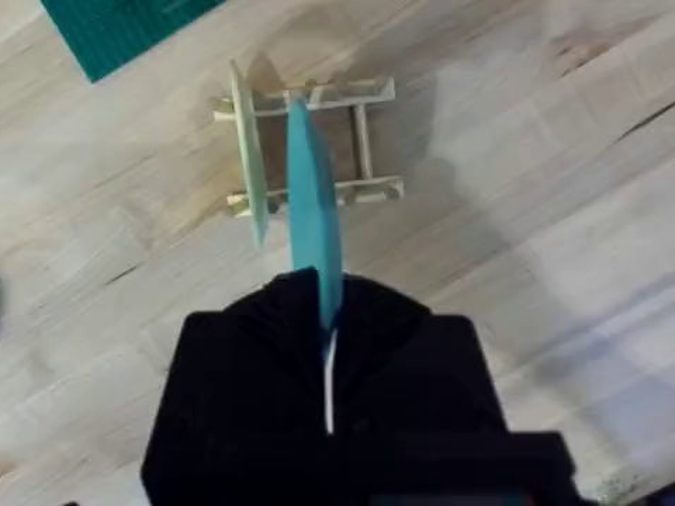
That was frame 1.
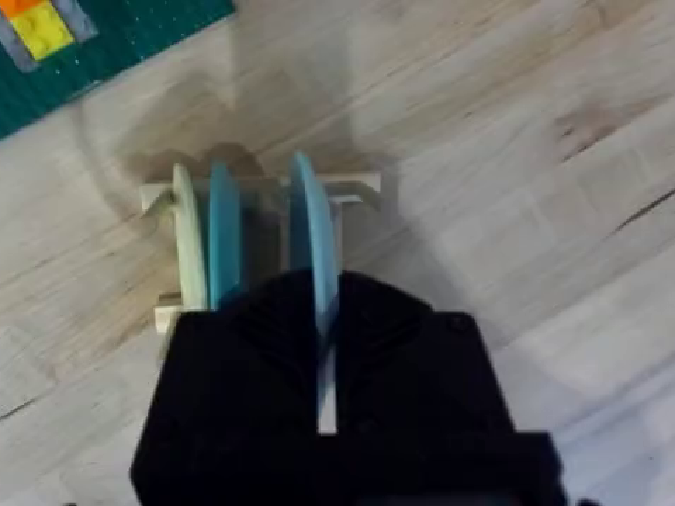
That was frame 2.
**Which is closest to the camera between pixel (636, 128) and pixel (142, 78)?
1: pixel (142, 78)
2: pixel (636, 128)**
1

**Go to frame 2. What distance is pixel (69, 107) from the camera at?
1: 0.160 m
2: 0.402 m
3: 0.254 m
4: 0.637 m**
3

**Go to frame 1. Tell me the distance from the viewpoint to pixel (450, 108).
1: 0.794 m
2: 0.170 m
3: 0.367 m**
3

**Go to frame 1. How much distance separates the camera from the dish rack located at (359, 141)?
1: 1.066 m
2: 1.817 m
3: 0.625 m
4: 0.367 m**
4

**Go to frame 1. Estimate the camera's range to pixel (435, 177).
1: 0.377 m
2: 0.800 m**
1

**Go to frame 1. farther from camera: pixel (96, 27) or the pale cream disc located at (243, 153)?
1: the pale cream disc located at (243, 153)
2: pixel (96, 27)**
2

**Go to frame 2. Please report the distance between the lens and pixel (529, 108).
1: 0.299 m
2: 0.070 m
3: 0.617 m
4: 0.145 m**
1

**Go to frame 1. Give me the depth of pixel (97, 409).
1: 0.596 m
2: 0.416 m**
2

